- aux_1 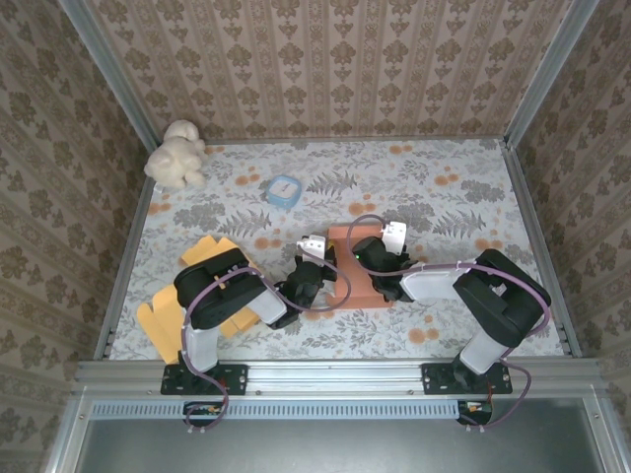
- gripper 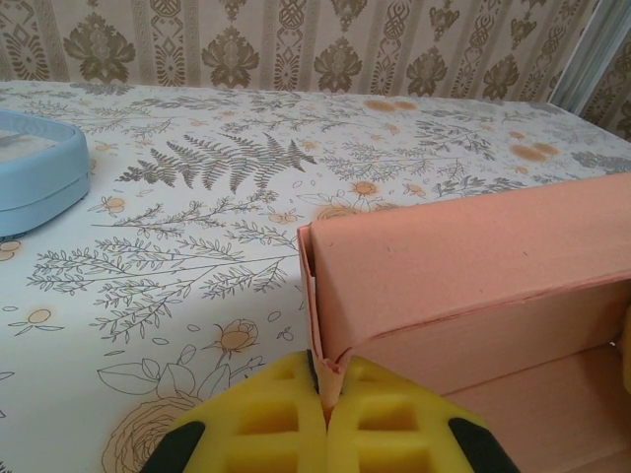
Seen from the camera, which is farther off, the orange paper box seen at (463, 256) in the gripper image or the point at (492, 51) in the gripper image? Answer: The point at (492, 51) in the gripper image
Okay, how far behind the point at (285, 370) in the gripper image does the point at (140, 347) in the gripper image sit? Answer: Roughly 8.9 cm
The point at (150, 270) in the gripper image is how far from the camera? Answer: Roughly 20.8 cm
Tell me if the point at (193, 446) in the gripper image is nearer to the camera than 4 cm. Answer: No
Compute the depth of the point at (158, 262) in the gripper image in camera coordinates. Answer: Roughly 21.4 cm
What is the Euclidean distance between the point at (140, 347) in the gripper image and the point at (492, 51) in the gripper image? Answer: Roughly 62.2 cm
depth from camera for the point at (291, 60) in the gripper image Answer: Roughly 48.9 cm
